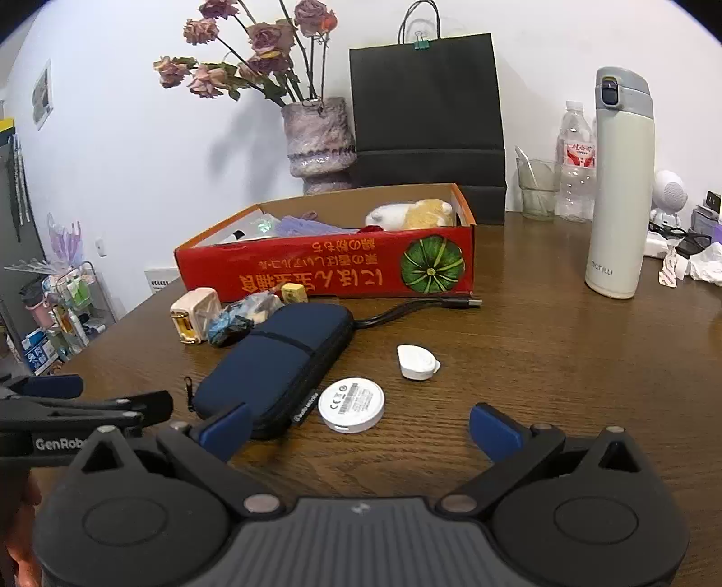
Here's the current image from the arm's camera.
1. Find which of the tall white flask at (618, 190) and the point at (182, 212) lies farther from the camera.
the point at (182, 212)
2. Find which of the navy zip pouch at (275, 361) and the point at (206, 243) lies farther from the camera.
the point at (206, 243)
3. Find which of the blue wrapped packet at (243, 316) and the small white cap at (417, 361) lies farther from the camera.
the blue wrapped packet
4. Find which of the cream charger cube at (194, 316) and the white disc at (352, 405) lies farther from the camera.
the cream charger cube
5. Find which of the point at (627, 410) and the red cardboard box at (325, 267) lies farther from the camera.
the red cardboard box at (325, 267)
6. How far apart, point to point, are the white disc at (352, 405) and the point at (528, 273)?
approx. 26.0 cm
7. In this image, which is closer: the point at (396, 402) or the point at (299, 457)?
the point at (299, 457)
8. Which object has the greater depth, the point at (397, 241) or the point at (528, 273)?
the point at (528, 273)
